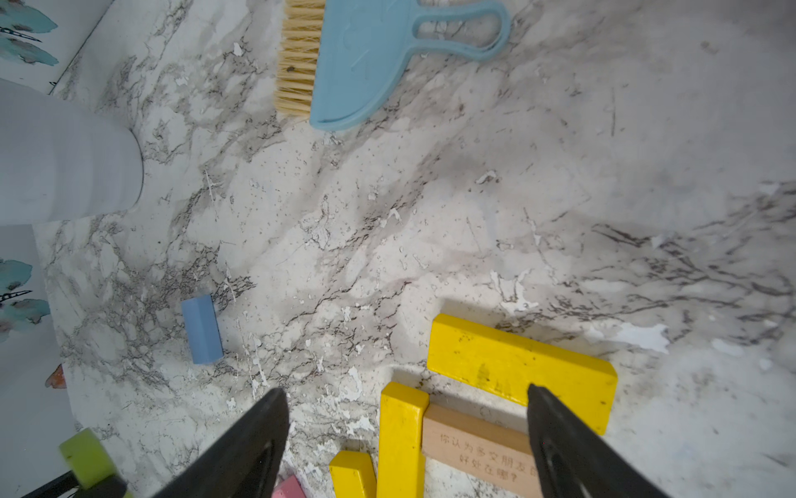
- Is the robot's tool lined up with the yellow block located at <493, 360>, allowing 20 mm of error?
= no
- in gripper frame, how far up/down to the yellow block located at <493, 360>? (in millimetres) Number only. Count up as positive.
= -31
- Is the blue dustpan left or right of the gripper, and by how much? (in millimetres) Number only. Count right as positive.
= -20
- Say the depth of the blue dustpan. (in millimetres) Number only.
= 176
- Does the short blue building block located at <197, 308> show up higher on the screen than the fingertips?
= yes
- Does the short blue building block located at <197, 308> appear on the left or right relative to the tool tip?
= left
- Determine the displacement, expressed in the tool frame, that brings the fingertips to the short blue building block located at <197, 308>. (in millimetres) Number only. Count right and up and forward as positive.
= [-196, -81, 150]
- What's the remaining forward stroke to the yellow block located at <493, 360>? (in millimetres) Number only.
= 48
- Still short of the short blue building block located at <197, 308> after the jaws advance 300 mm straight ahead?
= no
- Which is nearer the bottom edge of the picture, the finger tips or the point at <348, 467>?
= the point at <348, 467>
